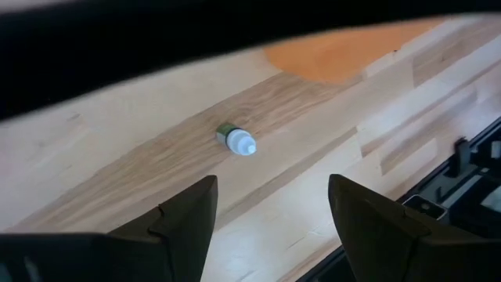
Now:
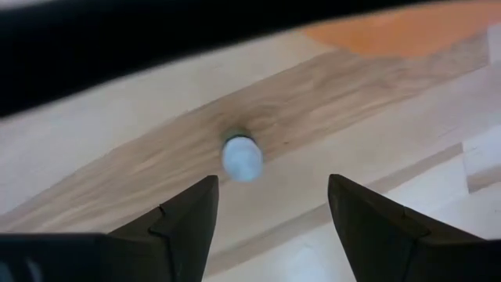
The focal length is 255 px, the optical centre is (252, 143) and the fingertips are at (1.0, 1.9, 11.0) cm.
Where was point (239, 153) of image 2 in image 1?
[244, 137]
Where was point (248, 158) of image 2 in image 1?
[250, 141]
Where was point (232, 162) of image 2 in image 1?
[239, 144]
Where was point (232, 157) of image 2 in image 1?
[238, 141]
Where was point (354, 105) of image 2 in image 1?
[295, 106]
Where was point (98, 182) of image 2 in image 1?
[123, 173]
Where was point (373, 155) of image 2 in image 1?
[309, 137]
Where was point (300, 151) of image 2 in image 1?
[266, 138]
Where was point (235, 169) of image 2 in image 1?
[242, 148]
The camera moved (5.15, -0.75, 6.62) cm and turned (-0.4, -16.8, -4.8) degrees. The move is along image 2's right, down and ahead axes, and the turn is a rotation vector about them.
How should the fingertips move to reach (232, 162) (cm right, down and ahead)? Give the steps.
In image 1: (239, 144)
Lens distortion: small
Corrected for the turn = (239, 144) rotated by (0.4, 16.8, 4.8) degrees = (315, 144)
Parallax in x = 315 - 232 = 83 px
Pixels from centre = 315 - 252 = 63 px
Depth = (focal length * move right - pixels from centre * move ahead) / parallax = (255 * 5.15 - 63 * 6.62) / 83 = (1313.25 - 417.06) / 83 = 896.19 / 83 = 10.8 cm
Right of the camera = (x - centre x) * depth / focal length = (232 - 252) * 10.8 / 255 = -0.8 cm
Down from the camera = (y - centre y) * depth / focal length = (162 - 143) * 10.8 / 255 = 0.8 cm
Offset = (right, down, depth) - fingertips = (-0.8, 0.8, 10.8) - (1.0, 1.9, 11.0) = (-1.8, -1.1, -0.2) cm
Between the fingers? maybe
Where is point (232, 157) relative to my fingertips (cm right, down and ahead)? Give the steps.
In image 1: (238, 141)
Lens distortion: small
Corrected for the turn = (238, 141) rotated by (0.4, 16.8, 4.8) degrees = (314, 141)
Parallax in x = 314 - 232 = 82 px
Pixels from centre = 314 - 252 = 62 px
Depth = (focal length * move right - pixels from centre * move ahead) / parallax = (255 * 5.15 - 62 * 6.62) / 82 = (1313.25 - 410.44) / 82 = 902.81 / 82 = 11.0 cm
Right of the camera = (x - centre x) * depth / focal length = (232 - 252) * 11.0 / 255 = -0.9 cm
Down from the camera = (y - centre y) * depth / focal length = (157 - 143) * 11.0 / 255 = 0.6 cm
Offset = (right, down, depth) - fingertips = (-0.9, 0.6, 11.0) - (1.0, 1.9, 11.0) = (-1.9, -1.3, 0.0) cm
Between the fingers? maybe
